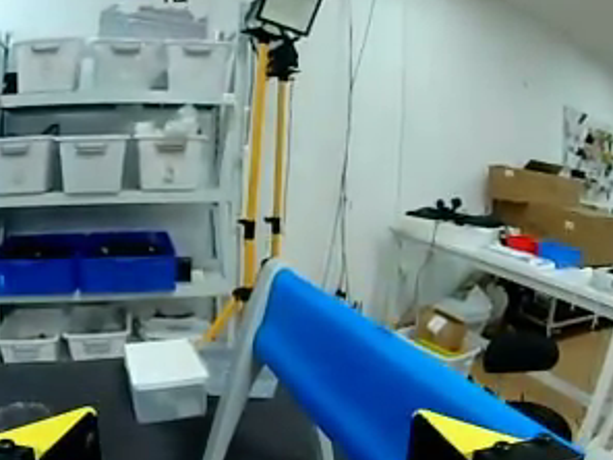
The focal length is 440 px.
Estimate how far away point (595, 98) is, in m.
3.361
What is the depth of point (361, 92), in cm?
253.9
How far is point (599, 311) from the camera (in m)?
1.264
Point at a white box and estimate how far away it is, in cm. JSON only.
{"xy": [168, 374], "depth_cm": 57.3}
